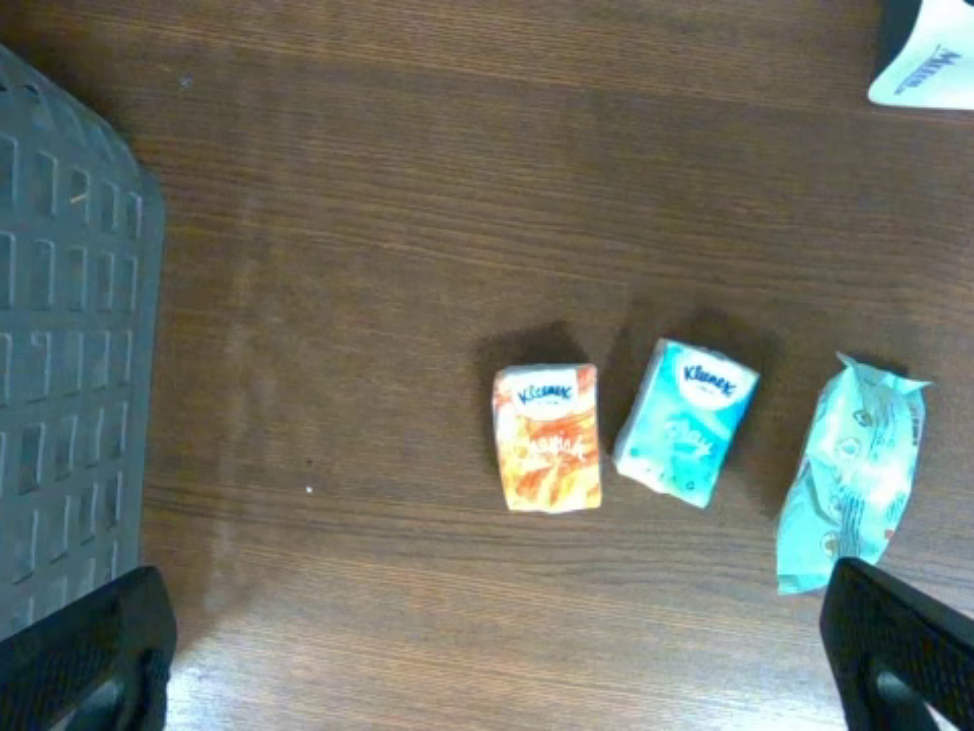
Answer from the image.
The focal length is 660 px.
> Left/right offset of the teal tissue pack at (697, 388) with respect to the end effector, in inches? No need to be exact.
right 4 in
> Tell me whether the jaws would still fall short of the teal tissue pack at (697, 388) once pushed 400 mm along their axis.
no
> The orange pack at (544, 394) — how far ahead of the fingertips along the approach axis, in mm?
232 mm
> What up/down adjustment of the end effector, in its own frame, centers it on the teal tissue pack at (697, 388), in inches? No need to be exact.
down 3 in
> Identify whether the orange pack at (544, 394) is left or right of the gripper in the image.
right
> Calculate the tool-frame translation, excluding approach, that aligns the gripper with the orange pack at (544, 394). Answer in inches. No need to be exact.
right 1 in / down 4 in
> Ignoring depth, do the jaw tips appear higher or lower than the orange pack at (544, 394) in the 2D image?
lower
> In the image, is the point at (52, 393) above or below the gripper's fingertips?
above
